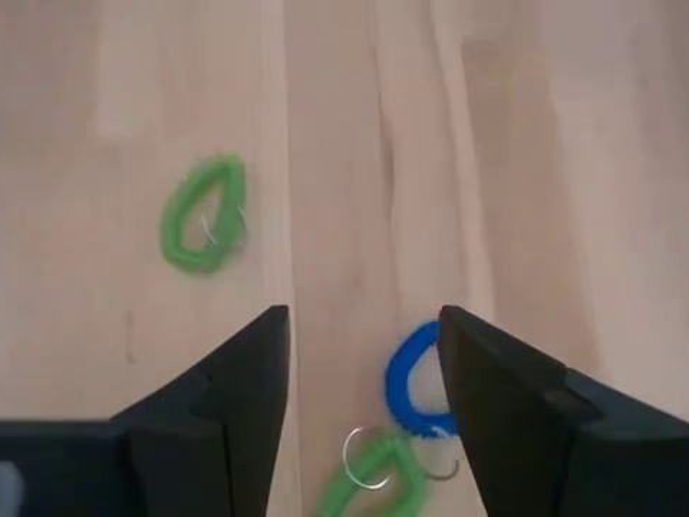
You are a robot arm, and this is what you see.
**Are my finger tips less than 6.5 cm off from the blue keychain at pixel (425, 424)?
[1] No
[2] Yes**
[1] No

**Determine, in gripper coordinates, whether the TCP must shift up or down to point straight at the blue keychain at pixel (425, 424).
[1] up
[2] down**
[2] down

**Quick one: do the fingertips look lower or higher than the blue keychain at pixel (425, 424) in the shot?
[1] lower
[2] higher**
[2] higher

